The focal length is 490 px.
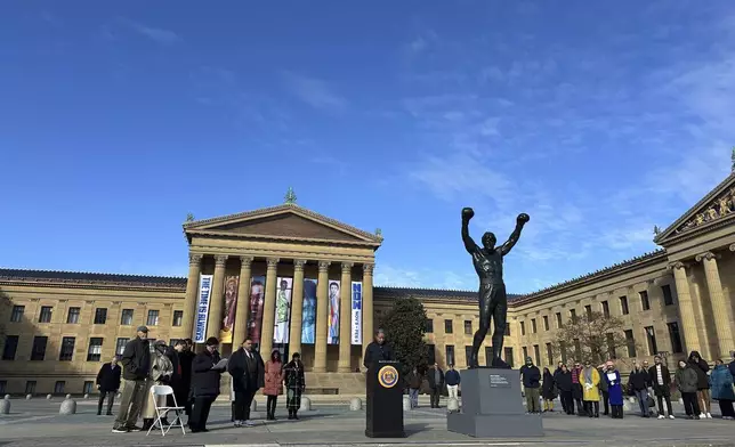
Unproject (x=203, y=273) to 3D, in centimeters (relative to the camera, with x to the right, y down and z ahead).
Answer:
(-1759, 533, 5253)

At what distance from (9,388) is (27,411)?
3520cm

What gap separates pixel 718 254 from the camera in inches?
1507

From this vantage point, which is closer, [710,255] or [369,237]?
[710,255]

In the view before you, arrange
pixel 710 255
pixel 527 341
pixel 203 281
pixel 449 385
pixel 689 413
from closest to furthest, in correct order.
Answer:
pixel 689 413 → pixel 449 385 → pixel 710 255 → pixel 203 281 → pixel 527 341

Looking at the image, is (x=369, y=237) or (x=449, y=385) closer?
(x=449, y=385)

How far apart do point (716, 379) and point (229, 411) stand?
19.9 meters

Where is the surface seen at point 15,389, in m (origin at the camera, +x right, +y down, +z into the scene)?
(-35.73, 16.85, 49.62)

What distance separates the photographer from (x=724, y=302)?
123 ft

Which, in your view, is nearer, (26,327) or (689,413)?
(689,413)

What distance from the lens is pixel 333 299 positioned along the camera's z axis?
51.9m

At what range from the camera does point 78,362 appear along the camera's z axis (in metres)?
52.5

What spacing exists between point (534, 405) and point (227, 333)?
3536 centimetres

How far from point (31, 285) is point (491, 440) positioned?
59.7 metres

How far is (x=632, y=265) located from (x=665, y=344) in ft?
26.4

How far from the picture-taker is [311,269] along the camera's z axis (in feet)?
184

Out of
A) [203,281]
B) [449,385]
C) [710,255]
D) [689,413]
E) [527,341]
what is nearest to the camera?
[689,413]

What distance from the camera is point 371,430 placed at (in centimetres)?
972

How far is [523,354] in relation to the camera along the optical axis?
6444 centimetres

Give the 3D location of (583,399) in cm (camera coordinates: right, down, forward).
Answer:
(812, 662, 1836)

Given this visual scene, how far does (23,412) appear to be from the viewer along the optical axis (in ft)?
70.0

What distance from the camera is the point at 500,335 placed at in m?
11.4

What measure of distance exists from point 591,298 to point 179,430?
5027cm
